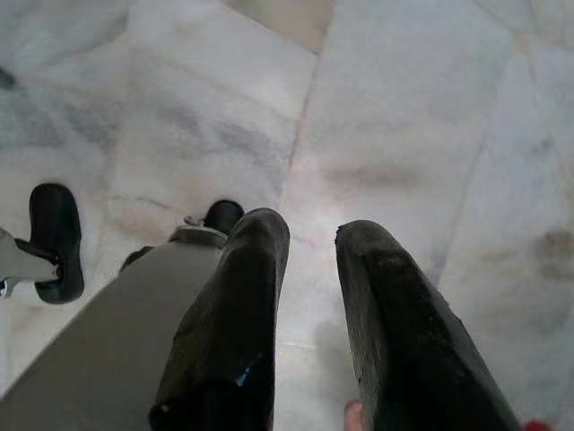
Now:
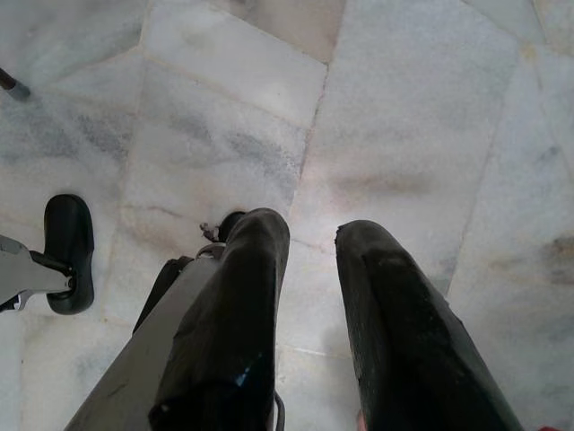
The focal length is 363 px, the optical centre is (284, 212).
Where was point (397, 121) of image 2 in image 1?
[388, 113]
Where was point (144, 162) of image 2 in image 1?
[132, 153]
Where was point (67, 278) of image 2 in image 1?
[55, 267]
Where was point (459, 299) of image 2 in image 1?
[449, 293]
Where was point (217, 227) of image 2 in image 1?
[203, 219]
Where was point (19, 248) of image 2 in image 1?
[3, 235]
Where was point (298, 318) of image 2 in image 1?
[287, 310]
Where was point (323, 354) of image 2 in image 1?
[312, 347]
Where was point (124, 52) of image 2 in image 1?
[111, 41]
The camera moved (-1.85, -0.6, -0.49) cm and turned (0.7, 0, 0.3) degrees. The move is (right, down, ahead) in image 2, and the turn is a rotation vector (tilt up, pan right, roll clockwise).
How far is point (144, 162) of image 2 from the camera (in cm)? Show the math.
Same point in image 1: (132, 153)
Lens distortion: small
With the camera's turn undone = (132, 153) rotated by (-0.7, 0, -0.3) degrees = (132, 158)
Shift in x = 132 - 144 = -12 px
Pixels from centre = 132 - 284 = -152 px
Depth = (focal length × move right - pixels from centre × move ahead) / shift = (363 × (-1.85) - (-152) × (-0.49)) / (-12) = (-671.55 - 74.48) / (-12) = -746.03 / (-12) = 62.2 cm
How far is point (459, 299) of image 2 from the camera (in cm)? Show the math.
Same point in image 1: (449, 293)
Lens distortion: small
With the camera's turn undone = (449, 293) rotated by (-0.7, 0, -0.3) degrees = (450, 297)
Shift in x = 450 - 459 = -9 px, too small to triangulate
Depth by eye ≈ 67.2 cm
